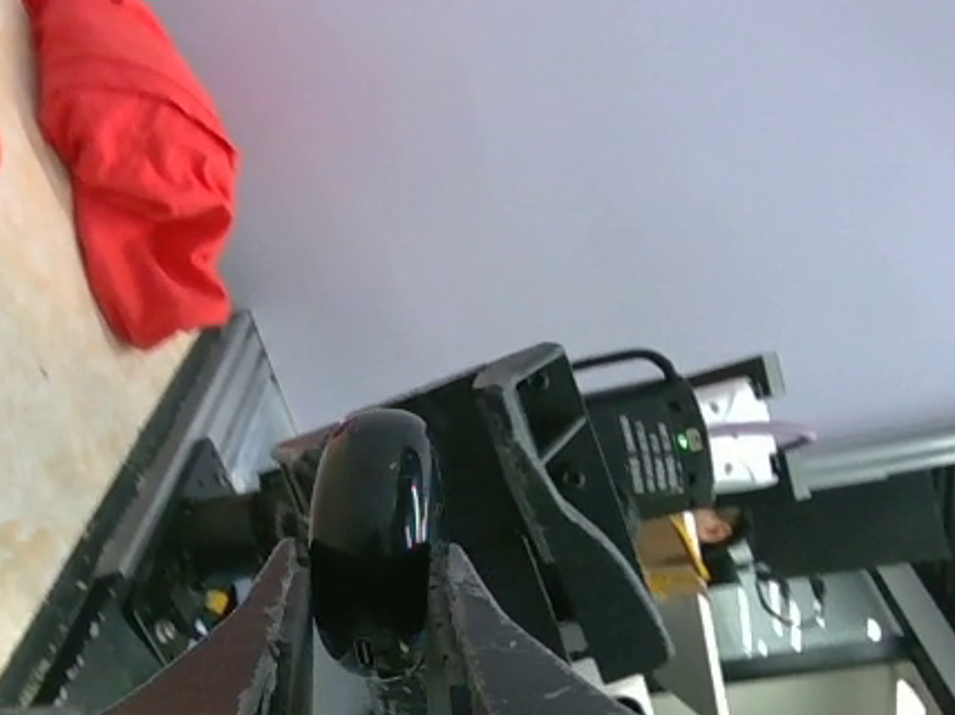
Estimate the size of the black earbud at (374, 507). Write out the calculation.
True size ~ 4.6 cm
Edge pixels: (374, 410), (374, 678)
Apparent size = 678 - 410 = 268 px
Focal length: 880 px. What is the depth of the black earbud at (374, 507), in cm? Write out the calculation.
Depth = focal length * true size / apparent size = 880 * 4.6 / 268 = 15.1 cm
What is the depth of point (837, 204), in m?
0.755
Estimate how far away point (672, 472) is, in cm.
33.9
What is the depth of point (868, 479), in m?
0.953
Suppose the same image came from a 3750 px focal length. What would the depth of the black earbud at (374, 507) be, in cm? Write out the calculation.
Depth = focal length * true size / apparent size = 3750 * 4.6 / 268 = 64.4 cm
